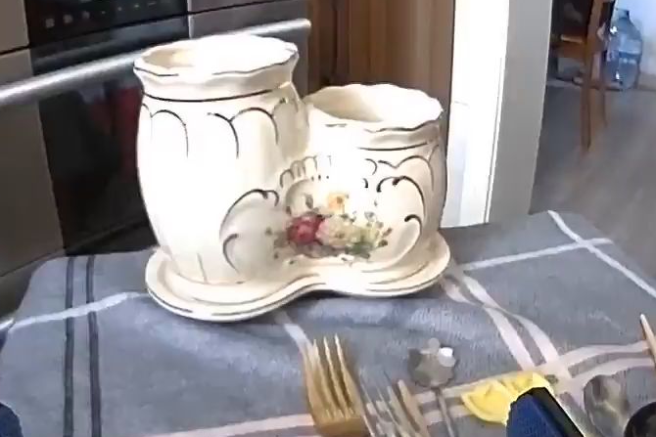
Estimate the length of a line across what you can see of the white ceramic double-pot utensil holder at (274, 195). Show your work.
Actual span ≈ 16.3 cm
Edges: (140, 182), (444, 166)
Apparent span = √((444 − 140)² + (182 − 166)²) = 304 px
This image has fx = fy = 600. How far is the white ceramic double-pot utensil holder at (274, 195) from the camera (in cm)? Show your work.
Distance = focal length × actual span / apparent span = 600 × 16.3 / 304 = 32.2 cm
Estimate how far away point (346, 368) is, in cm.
30.8
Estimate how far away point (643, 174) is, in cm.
179.9
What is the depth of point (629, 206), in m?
1.581
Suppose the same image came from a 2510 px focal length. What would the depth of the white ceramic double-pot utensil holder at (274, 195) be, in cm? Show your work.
Distance = focal length × actual span / apparent span = 2510 × 16.3 / 304 = 134.6 cm
